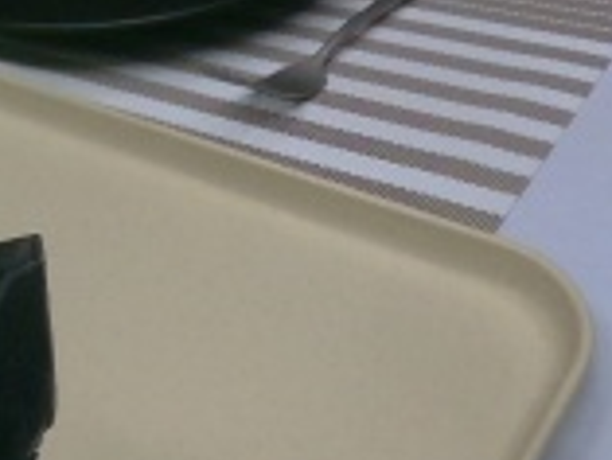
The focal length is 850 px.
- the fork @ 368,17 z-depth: 36.2 centimeters.
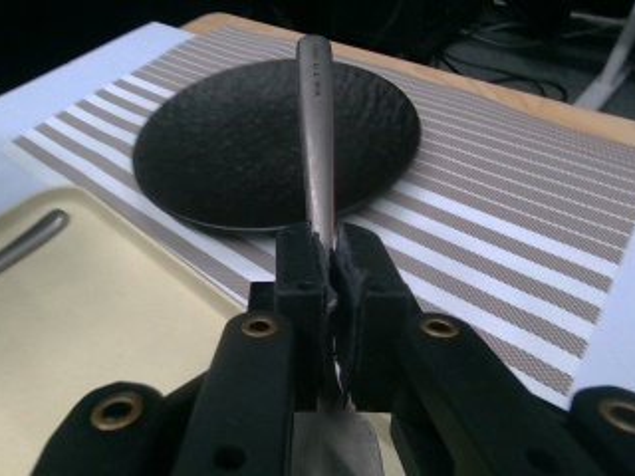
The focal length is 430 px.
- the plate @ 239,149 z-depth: 32.2 centimeters.
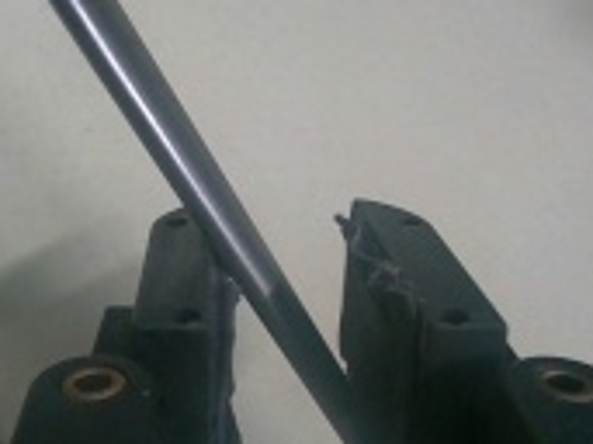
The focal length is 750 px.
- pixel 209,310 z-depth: 7.8 centimeters.
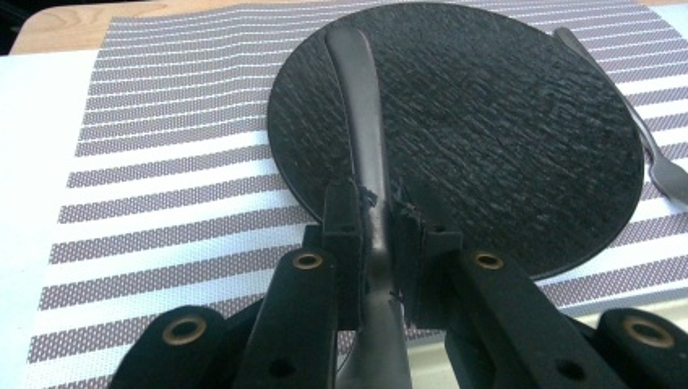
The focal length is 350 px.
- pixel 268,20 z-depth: 28.4 centimeters.
